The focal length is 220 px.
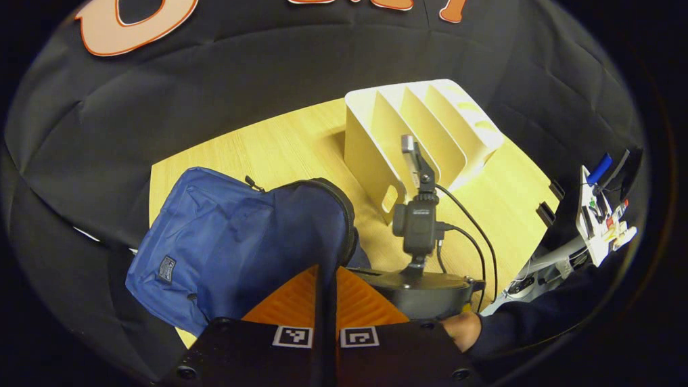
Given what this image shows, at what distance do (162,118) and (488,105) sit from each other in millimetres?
1154

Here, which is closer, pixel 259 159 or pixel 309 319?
pixel 309 319

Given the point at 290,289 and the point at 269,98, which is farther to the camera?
the point at 269,98

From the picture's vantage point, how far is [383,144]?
468 mm

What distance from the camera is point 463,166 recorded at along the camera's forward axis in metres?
0.389

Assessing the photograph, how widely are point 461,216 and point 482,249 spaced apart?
109 millimetres

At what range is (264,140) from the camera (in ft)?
1.730

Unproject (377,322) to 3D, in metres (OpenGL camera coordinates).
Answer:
(0.017, -0.066, -0.081)

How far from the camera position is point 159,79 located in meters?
0.262

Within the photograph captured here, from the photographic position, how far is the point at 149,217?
36.7 cm

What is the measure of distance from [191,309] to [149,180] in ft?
1.572

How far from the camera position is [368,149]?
1.234 ft

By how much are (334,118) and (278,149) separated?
0.205 m

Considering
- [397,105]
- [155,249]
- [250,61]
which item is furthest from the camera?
[397,105]

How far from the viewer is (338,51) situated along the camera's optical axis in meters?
0.448

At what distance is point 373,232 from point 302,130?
0.356 metres

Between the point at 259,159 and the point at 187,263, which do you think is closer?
the point at 187,263

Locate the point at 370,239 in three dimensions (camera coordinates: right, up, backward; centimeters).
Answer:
(5.2, -10.2, -41.1)

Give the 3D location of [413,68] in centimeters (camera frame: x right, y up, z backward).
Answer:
(23.4, 44.0, -55.5)

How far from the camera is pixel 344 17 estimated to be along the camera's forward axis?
34.5cm

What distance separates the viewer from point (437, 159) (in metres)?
0.451

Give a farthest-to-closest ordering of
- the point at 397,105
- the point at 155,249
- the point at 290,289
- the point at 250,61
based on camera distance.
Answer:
the point at 397,105 > the point at 250,61 > the point at 155,249 > the point at 290,289

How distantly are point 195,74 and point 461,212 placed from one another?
27.36 inches
